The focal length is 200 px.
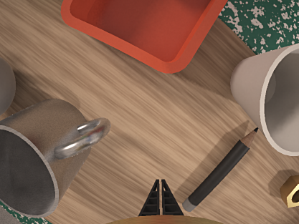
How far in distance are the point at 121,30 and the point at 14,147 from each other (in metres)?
0.156

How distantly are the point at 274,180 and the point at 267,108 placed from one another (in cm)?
10.6

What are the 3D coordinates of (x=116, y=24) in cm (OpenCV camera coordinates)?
(-3.0, -7.9, 16.6)

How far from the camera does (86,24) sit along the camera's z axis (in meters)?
0.130

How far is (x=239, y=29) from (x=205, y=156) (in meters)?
0.133

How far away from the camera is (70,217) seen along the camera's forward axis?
0.233 metres

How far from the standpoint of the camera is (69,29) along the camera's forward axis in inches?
6.72

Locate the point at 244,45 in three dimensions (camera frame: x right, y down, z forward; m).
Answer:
(0.089, -0.065, 0.168)

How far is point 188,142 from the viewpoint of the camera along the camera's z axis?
0.196m

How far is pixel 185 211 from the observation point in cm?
22.1

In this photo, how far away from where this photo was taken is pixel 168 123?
0.629 feet

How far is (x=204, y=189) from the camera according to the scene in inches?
7.67

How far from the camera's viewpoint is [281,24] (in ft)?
0.528

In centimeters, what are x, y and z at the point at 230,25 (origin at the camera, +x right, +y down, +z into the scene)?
(7.5, -8.4, 16.6)

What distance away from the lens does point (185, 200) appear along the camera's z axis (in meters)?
0.208
